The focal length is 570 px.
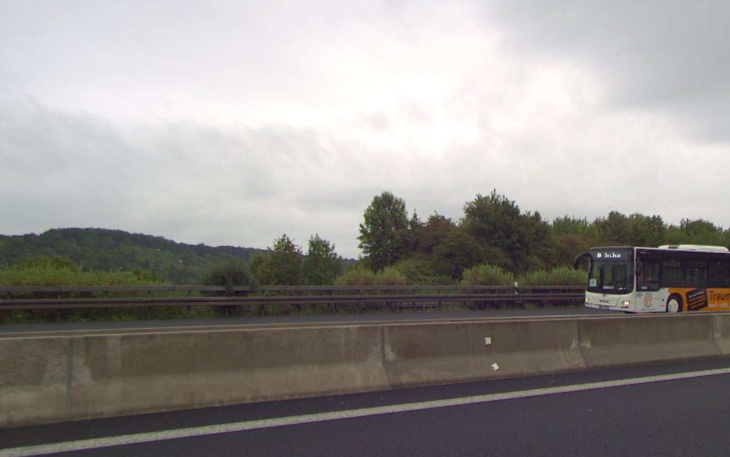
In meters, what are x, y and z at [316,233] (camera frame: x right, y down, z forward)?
(-4.24, 0.51, 52.41)

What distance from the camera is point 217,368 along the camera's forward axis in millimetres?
6647

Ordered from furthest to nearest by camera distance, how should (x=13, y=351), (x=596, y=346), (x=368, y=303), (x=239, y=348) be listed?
(x=368, y=303)
(x=596, y=346)
(x=239, y=348)
(x=13, y=351)

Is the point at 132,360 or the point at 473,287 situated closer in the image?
the point at 132,360

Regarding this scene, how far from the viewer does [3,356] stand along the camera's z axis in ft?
19.4

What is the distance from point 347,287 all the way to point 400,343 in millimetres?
17252

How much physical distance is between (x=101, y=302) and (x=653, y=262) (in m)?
20.4

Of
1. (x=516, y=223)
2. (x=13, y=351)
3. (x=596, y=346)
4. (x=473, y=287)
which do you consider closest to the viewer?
(x=13, y=351)

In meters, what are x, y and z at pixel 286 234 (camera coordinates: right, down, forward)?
(-7.62, 0.64, 58.05)

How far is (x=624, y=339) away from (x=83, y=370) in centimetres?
800

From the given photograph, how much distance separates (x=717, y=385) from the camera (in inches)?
273

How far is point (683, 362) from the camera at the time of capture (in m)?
8.89

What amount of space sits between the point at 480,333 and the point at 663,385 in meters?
2.55

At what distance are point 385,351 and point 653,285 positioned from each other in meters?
17.9

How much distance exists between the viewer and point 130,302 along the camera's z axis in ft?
68.7

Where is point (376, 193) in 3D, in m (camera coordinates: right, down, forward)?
(1.37, -3.68, 63.16)

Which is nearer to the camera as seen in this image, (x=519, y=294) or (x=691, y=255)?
(x=691, y=255)

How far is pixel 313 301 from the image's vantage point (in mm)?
24094

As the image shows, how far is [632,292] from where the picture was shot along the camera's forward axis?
22.0 meters

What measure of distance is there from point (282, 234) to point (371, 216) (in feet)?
30.9

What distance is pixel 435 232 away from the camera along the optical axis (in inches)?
2247

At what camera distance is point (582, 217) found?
74.7 metres

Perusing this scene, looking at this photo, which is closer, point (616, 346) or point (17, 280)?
point (616, 346)
